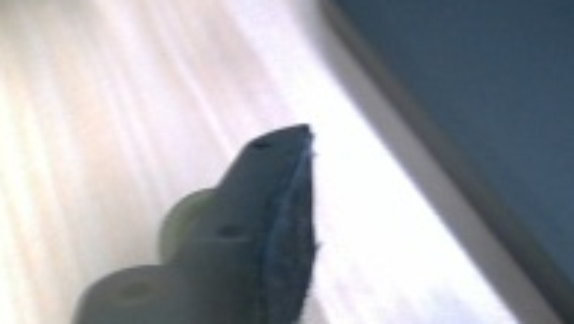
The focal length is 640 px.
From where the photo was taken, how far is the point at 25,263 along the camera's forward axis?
214 millimetres

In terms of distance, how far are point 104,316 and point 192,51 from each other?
0.19m

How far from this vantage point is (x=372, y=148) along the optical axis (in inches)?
7.89

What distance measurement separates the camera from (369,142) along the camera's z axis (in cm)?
20.2

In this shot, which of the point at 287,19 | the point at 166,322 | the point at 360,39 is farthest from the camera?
the point at 287,19

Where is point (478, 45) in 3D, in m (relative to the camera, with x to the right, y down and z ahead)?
(0.065, -0.040, 0.210)

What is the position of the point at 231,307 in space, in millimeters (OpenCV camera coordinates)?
(-6, 16, 72)

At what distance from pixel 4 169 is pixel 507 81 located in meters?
0.17

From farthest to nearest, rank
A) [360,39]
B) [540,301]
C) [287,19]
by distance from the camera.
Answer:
[287,19] > [360,39] > [540,301]

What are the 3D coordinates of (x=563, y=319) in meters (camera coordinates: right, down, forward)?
(0.069, 0.040, 0.152)

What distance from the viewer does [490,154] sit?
0.612 feet

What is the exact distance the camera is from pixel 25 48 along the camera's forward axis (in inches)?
10.64

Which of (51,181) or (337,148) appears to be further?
(51,181)

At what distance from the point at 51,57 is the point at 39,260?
0.09 meters

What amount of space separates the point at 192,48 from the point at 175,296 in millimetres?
186

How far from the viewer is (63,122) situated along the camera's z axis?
0.796 feet

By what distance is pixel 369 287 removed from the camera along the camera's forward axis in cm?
17.7

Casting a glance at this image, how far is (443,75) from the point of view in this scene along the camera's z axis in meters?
0.21

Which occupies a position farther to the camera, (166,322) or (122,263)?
(122,263)

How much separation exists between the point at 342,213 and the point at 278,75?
6.2 centimetres

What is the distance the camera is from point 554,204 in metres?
0.17

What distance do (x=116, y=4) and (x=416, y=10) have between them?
0.12 meters
